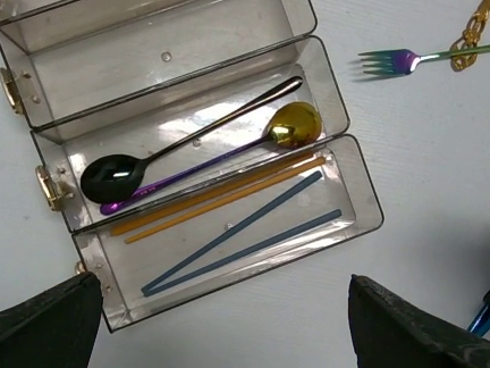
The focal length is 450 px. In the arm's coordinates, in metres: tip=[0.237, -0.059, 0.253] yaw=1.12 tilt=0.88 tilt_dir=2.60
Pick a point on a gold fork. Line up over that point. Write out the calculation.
Gold fork: pixel (486, 2)
Where the gripper would land: (203, 250)
Gap right in the image ~ 0.257 m
Gap up in the image ~ 0.227 m
Image right, in the arm's axes = (cos(yaw), sin(yaw)) = (cos(1.12), sin(1.12)) = (0.436, 0.900)
Image up, in the arm's axes = (-sin(yaw), cos(yaw)) = (-0.900, 0.436)
Move = gap right * image right + gap up * image up = 0.257 * (0.436, 0.900) + 0.227 * (-0.900, 0.436) = (-0.092, 0.330) m
Target = tip + move = (0.237, -0.059) + (-0.092, 0.330) = (0.145, 0.271) m
Length of the move = sqrt((-0.092)**2 + 0.330**2) = 0.343 m
Already lined up (within 0.02 m)? 0.343 >= 0.02, so no
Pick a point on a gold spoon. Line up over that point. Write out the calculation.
Gold spoon: pixel (290, 124)
Where the gripper would land: (203, 250)
Gap right in the image ~ 0.075 m
Gap up in the image ~ 0.110 m
Image right, in the arm's axes = (cos(yaw), sin(yaw)) = (cos(1.12), sin(1.12)) = (0.436, 0.900)
Image up, in the arm's axes = (-sin(yaw), cos(yaw)) = (-0.900, 0.436)
Move = gap right * image right + gap up * image up = 0.075 * (0.436, 0.900) + 0.110 * (-0.900, 0.436) = (-0.066, 0.115) m
Target = tip + move = (0.237, -0.059) + (-0.066, 0.115) = (0.171, 0.056) m
Length of the move = sqrt((-0.066)**2 + 0.115**2) = 0.133 m
Already lined up (within 0.02 m)? 0.133 >= 0.02, so no
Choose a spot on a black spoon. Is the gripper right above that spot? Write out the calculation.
Black spoon: pixel (179, 139)
Where the gripper would land: (203, 250)
Gap right in the image ~ -0.021 m
Gap up in the image ~ 0.098 m
Image right, in the arm's axes = (cos(yaw), sin(yaw)) = (cos(1.12), sin(1.12)) = (0.436, 0.900)
Image up, in the arm's axes = (-sin(yaw), cos(yaw)) = (-0.900, 0.436)
Move = gap right * image right + gap up * image up = -0.021 * (0.436, 0.900) + 0.098 * (-0.900, 0.436) = (-0.097, 0.024) m
Target = tip + move = (0.237, -0.059) + (-0.097, 0.024) = (0.140, -0.035) m
Length of the move = sqrt((-0.097)**2 + 0.024**2) = 0.100 m
Lined up (within 0.02 m)? 0.100 >= 0.02, so no
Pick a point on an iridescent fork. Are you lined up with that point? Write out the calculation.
Iridescent fork: pixel (452, 53)
Where the gripper would land: (203, 250)
Gap right in the image ~ 0.225 m
Gap up in the image ~ 0.179 m
Image right, in the arm's axes = (cos(yaw), sin(yaw)) = (cos(1.12), sin(1.12)) = (0.436, 0.900)
Image up, in the arm's axes = (-sin(yaw), cos(yaw)) = (-0.900, 0.436)
Move = gap right * image right + gap up * image up = 0.225 * (0.436, 0.900) + 0.179 * (-0.900, 0.436) = (-0.063, 0.281) m
Target = tip + move = (0.237, -0.059) + (-0.063, 0.281) = (0.174, 0.222) m
Length of the move = sqrt((-0.063)**2 + 0.281**2) = 0.288 m
Lined up (within 0.02 m)? 0.288 >= 0.02, so no
